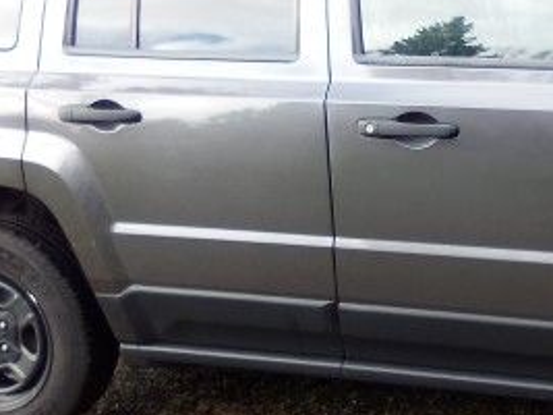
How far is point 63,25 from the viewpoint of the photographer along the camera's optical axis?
347cm

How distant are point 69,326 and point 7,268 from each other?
0.94ft

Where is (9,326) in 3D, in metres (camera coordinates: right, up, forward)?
(-0.90, -0.40, 3.71)

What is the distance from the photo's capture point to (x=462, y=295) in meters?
2.98

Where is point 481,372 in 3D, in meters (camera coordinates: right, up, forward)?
(0.60, -0.49, 3.08)

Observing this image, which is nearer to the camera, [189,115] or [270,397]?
[189,115]

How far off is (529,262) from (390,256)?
16.0 inches

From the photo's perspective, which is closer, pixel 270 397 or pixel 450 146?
pixel 450 146

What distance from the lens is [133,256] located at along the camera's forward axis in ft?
11.1

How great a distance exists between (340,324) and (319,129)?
1.98 ft

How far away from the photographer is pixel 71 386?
3605 mm

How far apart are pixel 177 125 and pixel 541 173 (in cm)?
111

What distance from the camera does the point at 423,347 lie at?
314cm

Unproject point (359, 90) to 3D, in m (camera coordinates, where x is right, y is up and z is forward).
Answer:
(0.24, 0.33, 3.01)

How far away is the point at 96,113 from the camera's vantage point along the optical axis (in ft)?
10.9

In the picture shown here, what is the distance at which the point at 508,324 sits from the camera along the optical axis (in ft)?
9.71

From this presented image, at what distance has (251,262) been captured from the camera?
10.6 feet

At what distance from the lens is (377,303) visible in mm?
3115

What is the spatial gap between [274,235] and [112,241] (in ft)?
1.83

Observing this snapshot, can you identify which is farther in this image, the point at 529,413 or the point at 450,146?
the point at 529,413

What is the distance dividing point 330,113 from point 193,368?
5.28 feet
